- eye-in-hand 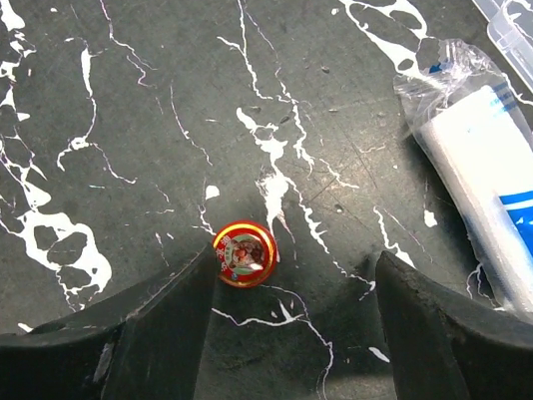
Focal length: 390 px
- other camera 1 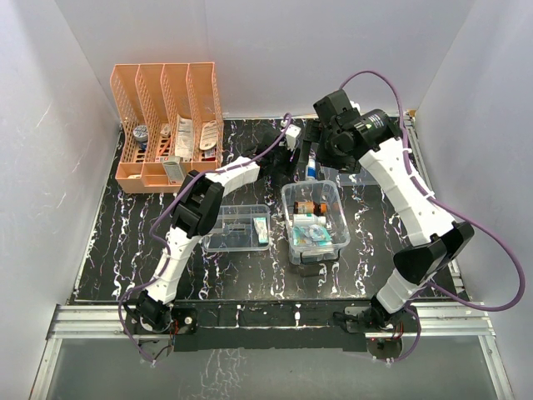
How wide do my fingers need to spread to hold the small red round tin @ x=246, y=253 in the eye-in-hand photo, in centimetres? Around 2.3 cm.
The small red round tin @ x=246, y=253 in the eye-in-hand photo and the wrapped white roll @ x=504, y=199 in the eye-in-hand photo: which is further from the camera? The small red round tin.
